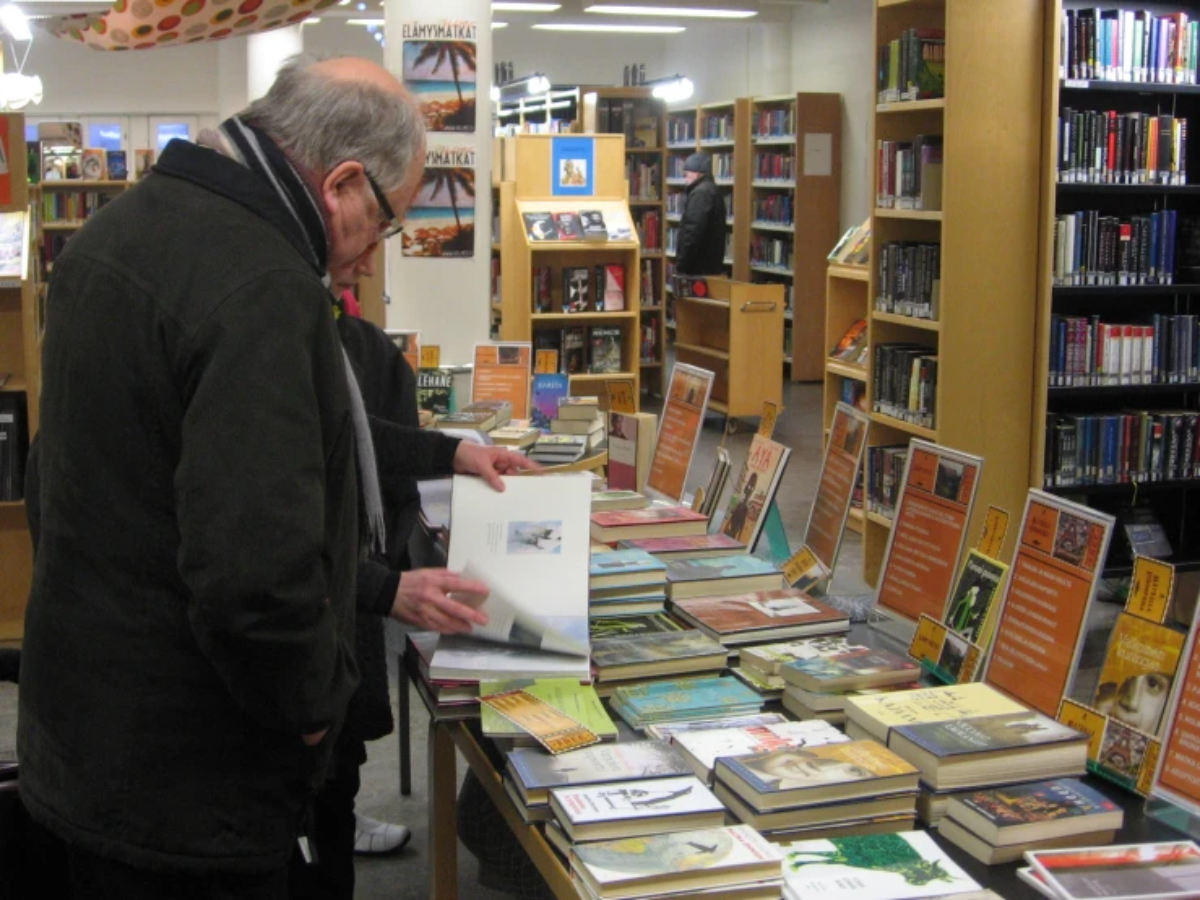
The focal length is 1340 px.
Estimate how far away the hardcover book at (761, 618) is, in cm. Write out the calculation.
Edge pixels: (671, 608), (849, 623)
Physical size: about 31.1 cm
Size in pixels = sqrt((849 - 671)^2 + (623 - 608)^2) = 179 px
Distance = focal length * physical size / size in pixels = 1340 * 31.1 / 179 = 232.8 cm
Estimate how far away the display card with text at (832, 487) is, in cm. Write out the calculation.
Edge pixels: (854, 407), (818, 559)
Physical size: about 32.6 cm
Size in pixels = sqrt((854 - 818)^2 + (559 - 407)^2) = 156 px
Distance = focal length * physical size / size in pixels = 1340 * 32.6 / 156 = 280.0 cm
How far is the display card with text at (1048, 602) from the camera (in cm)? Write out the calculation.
Edge pixels: (1072, 503), (1022, 703)
Physical size: about 30.2 cm
Size in pixels = sqrt((1072 - 1022)^2 + (703 - 503)^2) = 206 px
Distance = focal length * physical size / size in pixels = 1340 * 30.2 / 206 = 196.4 cm
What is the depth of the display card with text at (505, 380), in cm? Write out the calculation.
Edge pixels: (514, 341), (514, 419)
Physical size: about 27.1 cm
Size in pixels = 419 - 341 = 78 px
Distance = focal length * physical size / size in pixels = 1340 * 27.1 / 78 = 465.6 cm
